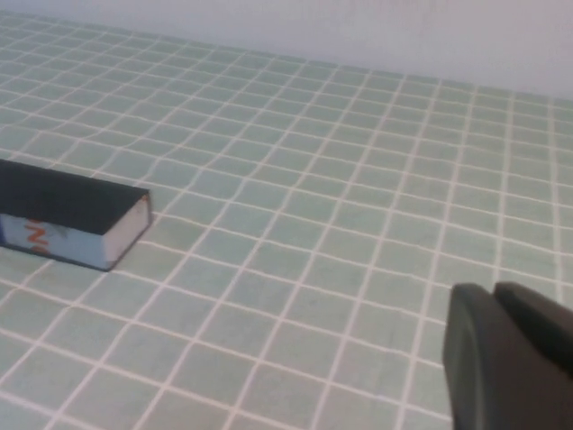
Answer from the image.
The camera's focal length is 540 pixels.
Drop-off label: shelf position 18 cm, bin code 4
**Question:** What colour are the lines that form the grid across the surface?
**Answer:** Pale pinkish white

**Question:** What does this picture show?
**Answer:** A pale greenish tiled surface with a box at the left edge and part of a dark gripper at the lower right.

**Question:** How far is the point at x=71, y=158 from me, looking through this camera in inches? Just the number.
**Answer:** 23.9

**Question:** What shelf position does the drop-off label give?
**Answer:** 18 cm

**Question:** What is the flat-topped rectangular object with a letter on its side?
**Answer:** A box

